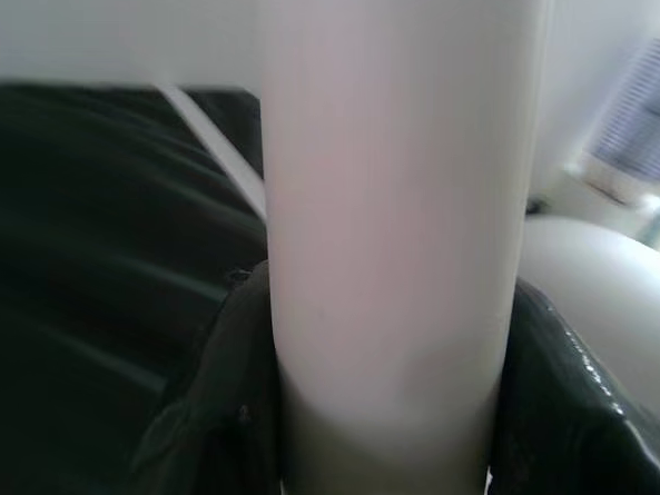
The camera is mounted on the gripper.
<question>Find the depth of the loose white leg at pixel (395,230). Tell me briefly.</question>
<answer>About 0.055 m from the camera.</answer>
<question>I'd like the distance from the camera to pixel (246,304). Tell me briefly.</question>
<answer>That's 0.069 m.</answer>
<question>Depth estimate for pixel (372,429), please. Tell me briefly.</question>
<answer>Roughly 0.061 m from the viewpoint.</answer>
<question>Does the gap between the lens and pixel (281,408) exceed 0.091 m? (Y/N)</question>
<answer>N</answer>
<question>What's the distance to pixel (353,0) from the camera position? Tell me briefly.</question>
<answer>It's roughly 0.051 m from the lens.</answer>
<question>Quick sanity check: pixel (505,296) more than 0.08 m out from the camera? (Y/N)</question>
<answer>N</answer>
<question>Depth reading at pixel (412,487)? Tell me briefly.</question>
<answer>Around 0.064 m.</answer>
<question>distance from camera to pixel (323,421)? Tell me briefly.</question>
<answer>Around 0.063 m.</answer>
